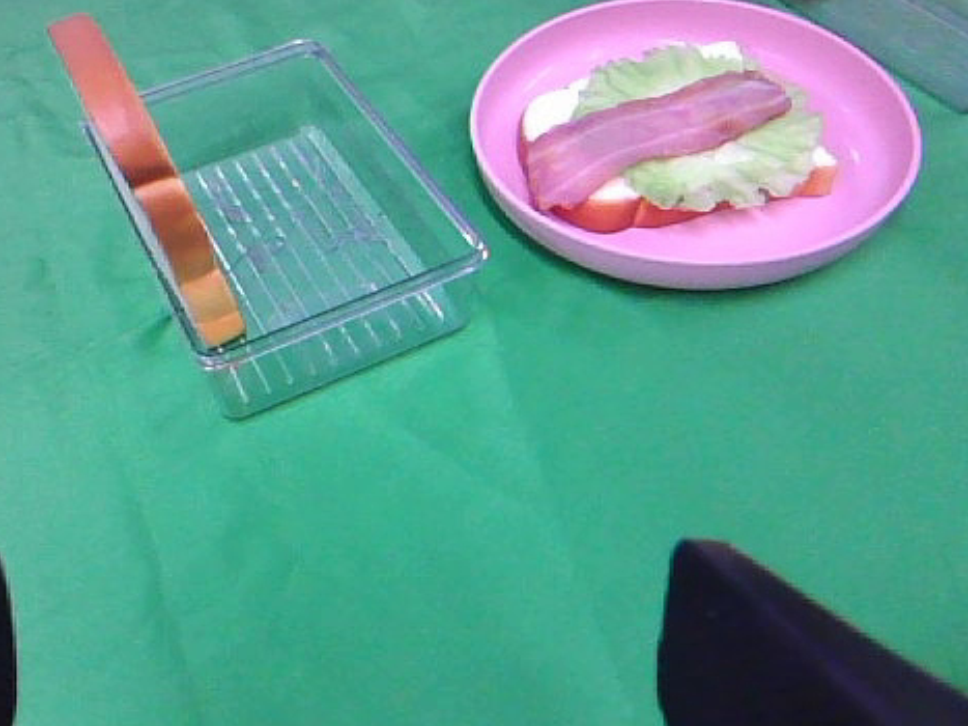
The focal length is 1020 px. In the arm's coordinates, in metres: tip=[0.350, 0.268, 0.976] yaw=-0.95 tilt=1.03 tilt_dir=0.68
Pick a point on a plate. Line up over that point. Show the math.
Plate: pixel (722, 249)
Where the gripper would land: below the picture
Offset right in the picture ≈ 0.165 m
Offset up in the picture ≈ 0.285 m
Picture right, in the arm's axes = (cos(yaw), sin(yaw)) = (cos(-0.95), sin(-0.95)) = (0.582, -0.813)
Picture up, in the arm's axes = (-sin(yaw), cos(yaw)) = (0.813, 0.582)
Move = offset right × picture right + offset up × picture up = 0.165 × (0.582, -0.813) + 0.285 × (0.813, 0.582) = (0.328, 0.032) m
Goal = tip + move = (0.350, 0.268) + (0.328, 0.032) = (0.678, 0.300) m
Distance to move = √(0.328² + 0.032²) = 0.330 m
Lined up before the move (within 0.02 m)? 0.330 ≥ 0.02, so no
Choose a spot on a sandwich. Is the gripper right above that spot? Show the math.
Sandwich: pixel (680, 133)
Where the gripper would land: below the picture
Offset right in the picture ≈ 0.148 m
Offset up in the picture ≈ 0.329 m
Picture right, in the arm's axes = (cos(yaw), sin(yaw)) = (cos(-0.95), sin(-0.95)) = (0.582, -0.813)
Picture up, in the arm's axes = (-sin(yaw), cos(yaw)) = (0.813, 0.582)
Move = offset right × picture right + offset up × picture up = 0.148 × (0.582, -0.813) + 0.329 × (0.813, 0.582) = (0.354, 0.071) m
Goal = tip + move = (0.350, 0.268) + (0.354, 0.071) = (0.704, 0.339) m
Distance to move = √(0.354² + 0.071²) = 0.361 m
Lined up (within 0.02 m)? 0.361 ≥ 0.02, so no
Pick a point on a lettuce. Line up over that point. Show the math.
Lettuce: pixel (763, 164)
Where the gripper would land: below the picture
Offset right in the picture ≈ 0.188 m
Offset up in the picture ≈ 0.321 m
Picture right, in the arm's axes = (cos(yaw), sin(yaw)) = (cos(-0.95), sin(-0.95)) = (0.582, -0.813)
Picture up, in the arm's axes = (-sin(yaw), cos(yaw)) = (0.813, 0.582)
Move = offset right × picture right + offset up × picture up = 0.188 × (0.582, -0.813) + 0.321 × (0.813, 0.582) = (0.370, 0.034) m
Goal = tip + move = (0.350, 0.268) + (0.370, 0.034) = (0.720, 0.302) m
Distance to move = √(0.370² + 0.034²) = 0.372 m
Lined up before the move (within 0.02 m)? 0.372 ≥ 0.02, so no
